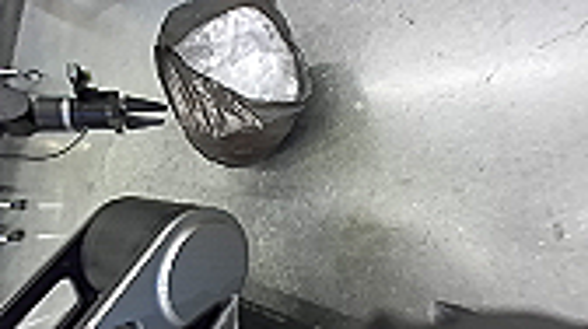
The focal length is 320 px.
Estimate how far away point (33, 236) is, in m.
1.615
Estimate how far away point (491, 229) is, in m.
0.465
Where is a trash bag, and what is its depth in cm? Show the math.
Pixel: (232, 68)
Edges: (174, 103), (295, 48)
Size in the image = √((295 − 174)² + (103 − 48)²) = 133 px
True size ≈ 23.8 cm
Depth = focal length × true size ÷ size in the image = 320 × 23.8 ÷ 133 = 57.3 cm
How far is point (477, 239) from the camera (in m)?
0.474
